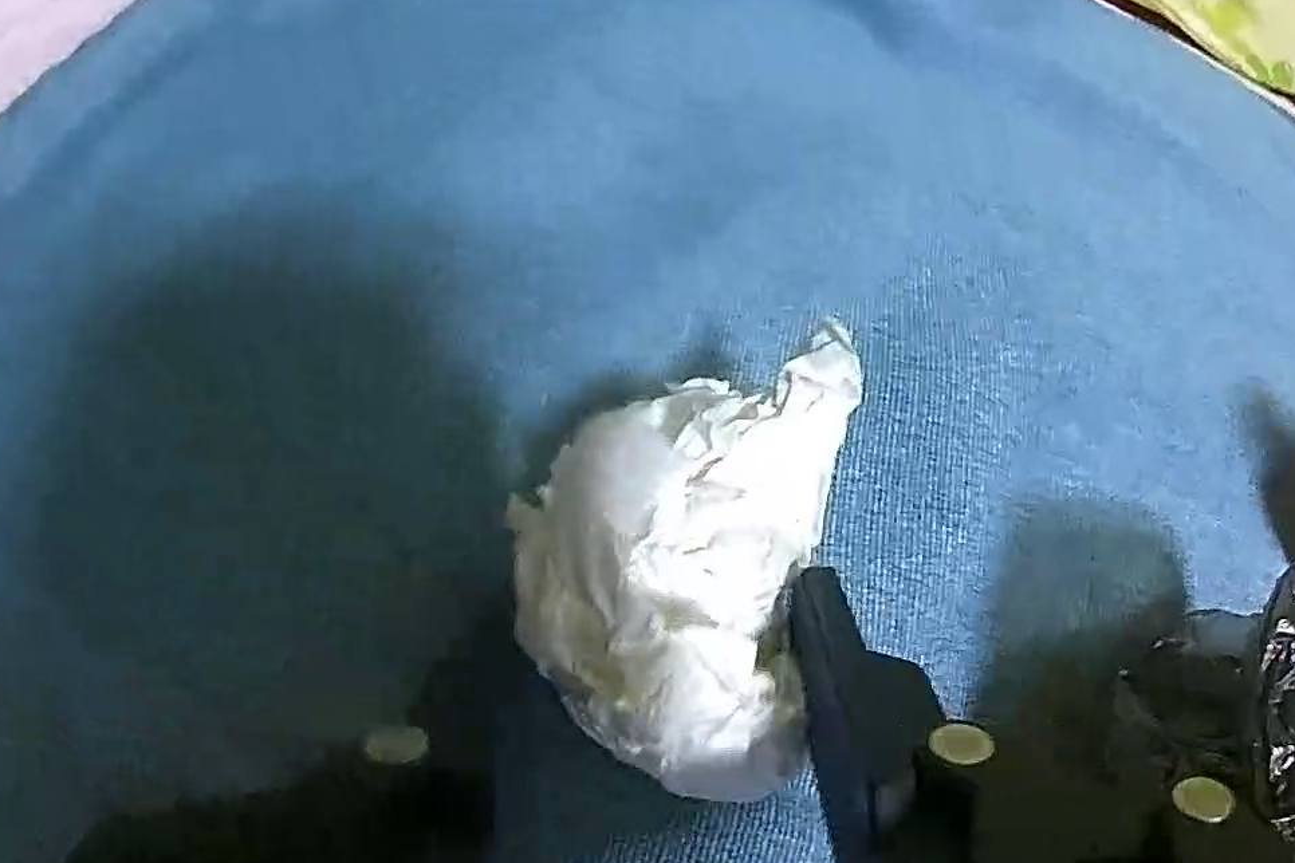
Operator: Planning a pinch grasp on the crumpled white tissue: how wide is it (meters)?
Robot: Looks like 0.043 metres.
Operator: how far away is the blue cloth from the camera in this shot
Answer in meters.
Robot: Roughly 0.209 metres from the viewpoint.
Operator: How far into the scene is the crumpled white tissue, counting from the camera (meters)?
Robot: About 0.105 metres.
